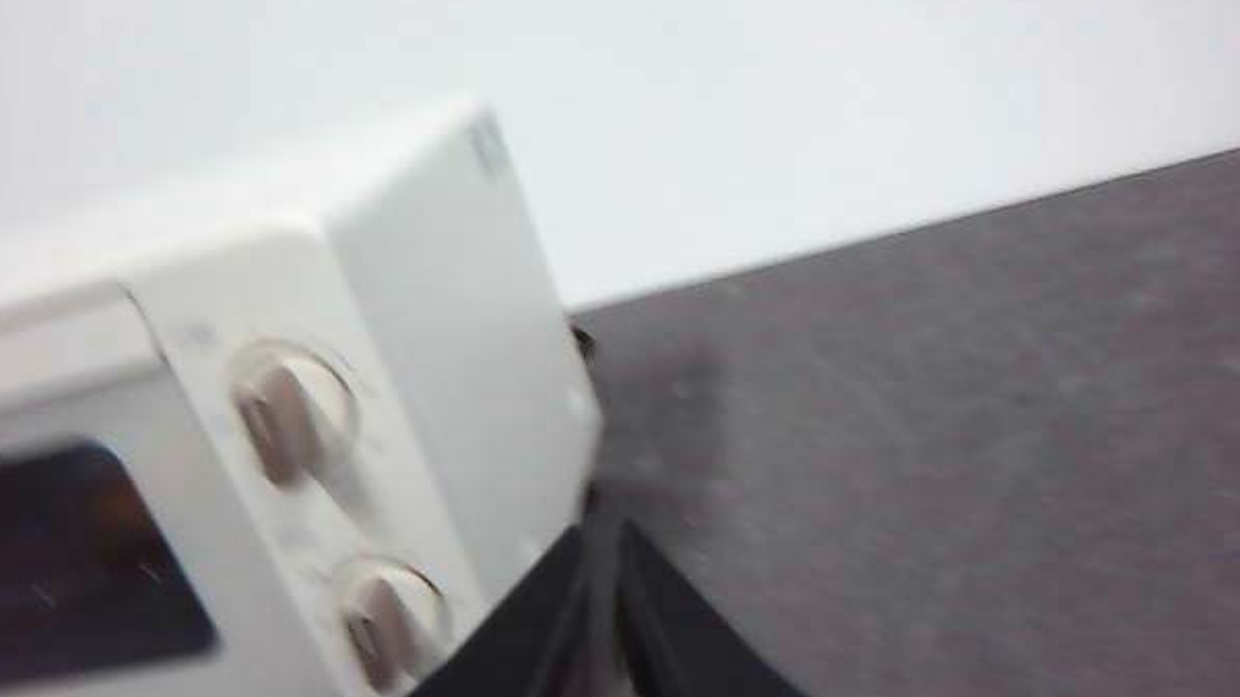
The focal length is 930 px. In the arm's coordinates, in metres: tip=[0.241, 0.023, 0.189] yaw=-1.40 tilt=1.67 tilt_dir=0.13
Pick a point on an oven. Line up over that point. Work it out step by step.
Oven: at (333, 454)
Going straight down, the gripper lands: below the picture
Error right in the picture ≈ -0.090 m
Error up in the picture ≈ 0.148 m
Picture right, in the arm's axes = (cos(yaw), sin(yaw)) = (cos(-1.40), sin(-1.40)) = (0.170, -0.985)
Picture up, in the arm's axes = (-sin(yaw), cos(yaw)) = (0.985, 0.170)
Move = error right × picture right + error up × picture up = -0.090 × (0.170, -0.985) + 0.148 × (0.985, 0.170) = (0.130, 0.114) m
New position = tip + move = (0.241, 0.023) + (0.130, 0.114) = (0.371, 0.137) m
Distance to move = √(0.130² + 0.114²) = 0.173 m
Lined up already (within 0.02 m)? 0.173 ≥ 0.02, so no
